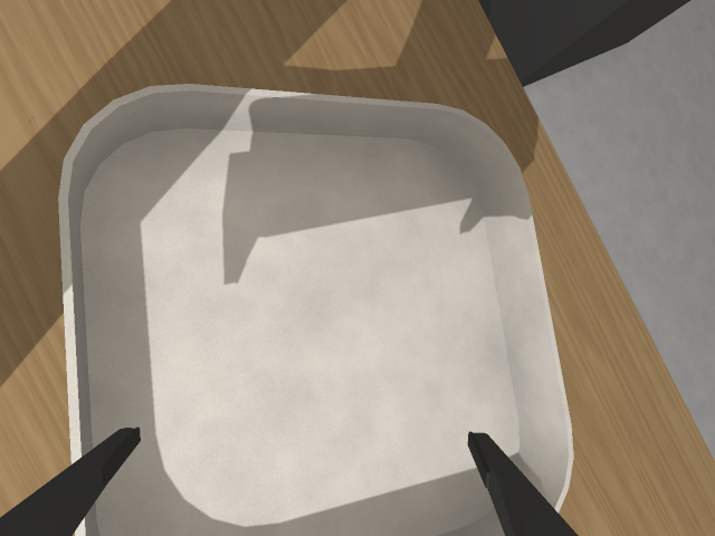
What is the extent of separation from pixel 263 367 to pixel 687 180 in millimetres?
1767

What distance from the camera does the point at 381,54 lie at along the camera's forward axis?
309 millimetres

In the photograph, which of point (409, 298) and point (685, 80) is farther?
point (685, 80)

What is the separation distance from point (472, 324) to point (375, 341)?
0.212ft

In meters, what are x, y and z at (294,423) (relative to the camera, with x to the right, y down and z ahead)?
(-0.031, 0.077, 0.244)

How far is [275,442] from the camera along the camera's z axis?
0.784ft

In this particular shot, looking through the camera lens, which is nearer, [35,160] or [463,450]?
[35,160]

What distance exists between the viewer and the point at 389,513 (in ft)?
0.835

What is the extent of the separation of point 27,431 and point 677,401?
1.310 feet

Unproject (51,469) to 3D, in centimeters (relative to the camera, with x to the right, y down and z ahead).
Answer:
(-12.7, 8.4, 20.5)

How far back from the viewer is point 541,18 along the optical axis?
1.144m

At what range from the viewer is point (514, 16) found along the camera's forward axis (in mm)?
1196

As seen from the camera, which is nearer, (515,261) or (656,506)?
(515,261)

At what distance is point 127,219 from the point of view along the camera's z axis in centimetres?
23.1

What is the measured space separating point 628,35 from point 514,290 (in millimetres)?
1499

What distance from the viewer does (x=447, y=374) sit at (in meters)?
0.283

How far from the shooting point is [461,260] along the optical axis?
0.301 metres
